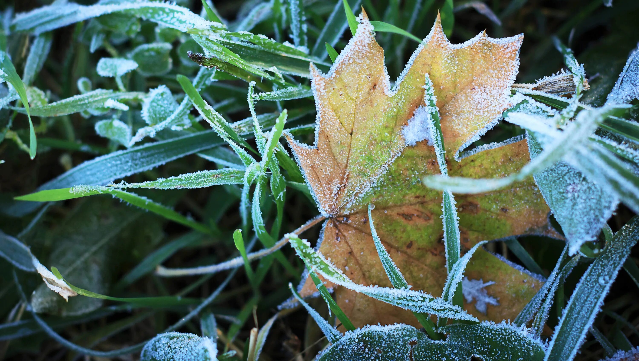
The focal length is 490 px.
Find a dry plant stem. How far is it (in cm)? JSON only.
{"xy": [236, 260], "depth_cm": 16.6}
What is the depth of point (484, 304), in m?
0.153
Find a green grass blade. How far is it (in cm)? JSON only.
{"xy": [119, 195], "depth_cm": 15.1}
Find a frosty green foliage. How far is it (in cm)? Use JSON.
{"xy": [376, 291], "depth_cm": 13.8}
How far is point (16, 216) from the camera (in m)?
0.194
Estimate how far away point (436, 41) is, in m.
0.140
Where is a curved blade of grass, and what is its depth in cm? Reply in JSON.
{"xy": [123, 165], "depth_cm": 16.7}
